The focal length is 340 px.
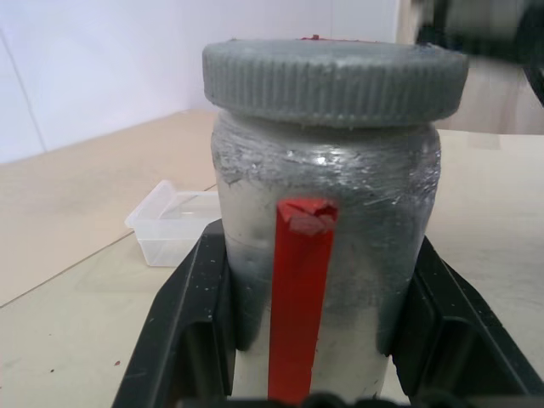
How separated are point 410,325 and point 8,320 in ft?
0.926

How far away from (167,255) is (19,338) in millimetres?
112

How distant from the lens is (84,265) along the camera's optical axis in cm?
29.3

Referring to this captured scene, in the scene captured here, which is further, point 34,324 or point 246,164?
point 34,324

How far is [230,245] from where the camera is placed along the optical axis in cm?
6.6

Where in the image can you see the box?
(174, 233)

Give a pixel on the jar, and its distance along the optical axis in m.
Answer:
(365, 204), 0.056 m

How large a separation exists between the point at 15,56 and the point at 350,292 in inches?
28.50

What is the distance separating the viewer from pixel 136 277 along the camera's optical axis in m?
0.275

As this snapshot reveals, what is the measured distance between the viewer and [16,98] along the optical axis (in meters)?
0.570

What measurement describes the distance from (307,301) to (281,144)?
28 millimetres

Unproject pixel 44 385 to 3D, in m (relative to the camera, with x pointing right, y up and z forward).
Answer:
(-0.130, -0.102, 0.186)

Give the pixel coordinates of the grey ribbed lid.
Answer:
(336, 76)

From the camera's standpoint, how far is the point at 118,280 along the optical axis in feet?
0.894

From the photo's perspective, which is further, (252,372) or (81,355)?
(81,355)

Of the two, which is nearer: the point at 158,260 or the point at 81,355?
the point at 81,355

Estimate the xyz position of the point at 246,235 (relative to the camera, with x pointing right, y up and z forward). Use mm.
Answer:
(-5, -5, 62)

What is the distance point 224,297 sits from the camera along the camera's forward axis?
0.065 metres

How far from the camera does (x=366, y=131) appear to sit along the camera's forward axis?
0.177 ft

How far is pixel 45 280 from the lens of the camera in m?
0.277
